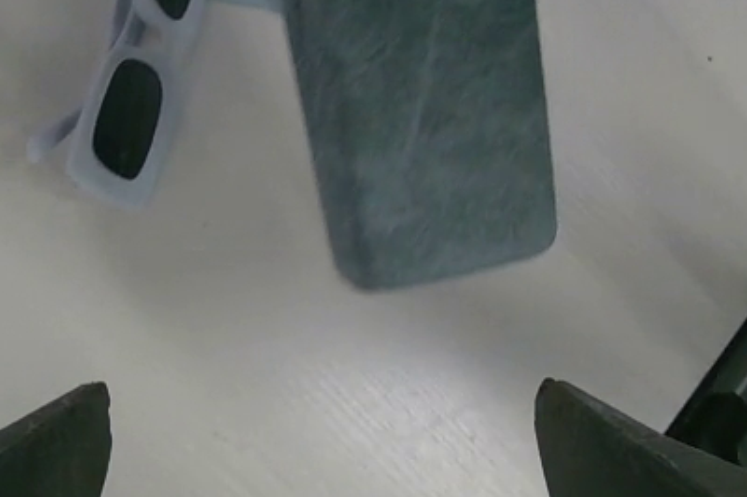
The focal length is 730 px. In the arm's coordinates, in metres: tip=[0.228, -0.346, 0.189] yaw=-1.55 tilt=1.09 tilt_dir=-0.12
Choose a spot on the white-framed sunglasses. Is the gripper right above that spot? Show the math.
White-framed sunglasses: at (142, 49)
Where the gripper would land: (227, 434)
Error right in the image ≈ -0.042 m
Error up in the image ≈ 0.160 m
Image right, in the arm's axes = (cos(yaw), sin(yaw)) = (cos(-1.55), sin(-1.55)) = (0.021, -1.000)
Image up, in the arm's axes = (-sin(yaw), cos(yaw)) = (1.000, 0.021)
Move = error right · image right + error up · image up = -0.042 · (0.021, -1.000) + 0.160 · (1.000, 0.021) = (0.159, 0.045) m
Target = tip + move = (0.228, -0.346) + (0.159, 0.045) = (0.387, -0.301) m
Distance to move = √(0.159² + 0.045²) = 0.165 m
Lined up (within 0.02 m)? 0.165 ≥ 0.02, so no
